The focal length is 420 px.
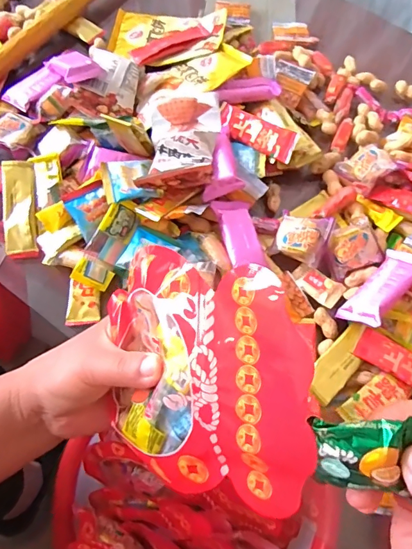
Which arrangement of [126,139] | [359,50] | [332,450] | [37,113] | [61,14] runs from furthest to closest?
[359,50]
[61,14]
[37,113]
[126,139]
[332,450]

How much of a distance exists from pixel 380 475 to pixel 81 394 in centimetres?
18.3

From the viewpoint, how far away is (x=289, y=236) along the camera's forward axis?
17.19 inches

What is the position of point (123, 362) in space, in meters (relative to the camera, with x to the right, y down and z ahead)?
(-0.051, 0.054, 0.264)

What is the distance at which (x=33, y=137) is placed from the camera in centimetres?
48.8

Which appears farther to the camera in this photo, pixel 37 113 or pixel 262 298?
pixel 37 113

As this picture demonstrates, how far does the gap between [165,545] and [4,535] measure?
0.314 meters

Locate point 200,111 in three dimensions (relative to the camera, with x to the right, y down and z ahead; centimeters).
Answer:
(-0.6, -17.7, 46.0)

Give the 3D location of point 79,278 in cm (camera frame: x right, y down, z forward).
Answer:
(-12.4, 0.3, 41.7)

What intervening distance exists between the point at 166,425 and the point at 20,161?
0.344 meters

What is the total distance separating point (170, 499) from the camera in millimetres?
540

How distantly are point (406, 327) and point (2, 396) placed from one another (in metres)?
0.358

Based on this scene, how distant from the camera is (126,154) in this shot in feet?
1.522

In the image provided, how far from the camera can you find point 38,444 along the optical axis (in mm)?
309

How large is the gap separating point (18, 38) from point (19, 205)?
0.782 feet

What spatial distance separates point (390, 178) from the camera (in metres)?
0.477

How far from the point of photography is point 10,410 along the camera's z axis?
0.952ft

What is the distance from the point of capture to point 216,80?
1.586ft

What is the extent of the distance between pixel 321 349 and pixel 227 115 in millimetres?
283

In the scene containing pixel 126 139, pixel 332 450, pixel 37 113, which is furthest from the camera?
pixel 37 113

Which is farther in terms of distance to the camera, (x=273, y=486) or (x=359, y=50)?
(x=359, y=50)

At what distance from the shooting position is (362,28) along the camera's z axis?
79.7 cm

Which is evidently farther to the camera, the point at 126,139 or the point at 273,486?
the point at 126,139
